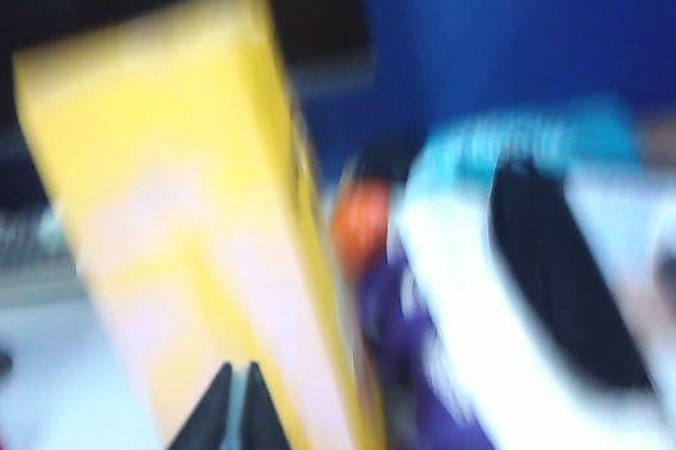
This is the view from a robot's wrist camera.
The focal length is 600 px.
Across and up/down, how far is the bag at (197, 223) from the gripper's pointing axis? 3.3 cm left, then 7.2 cm down.
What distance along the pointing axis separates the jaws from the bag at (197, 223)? 12.4 cm.
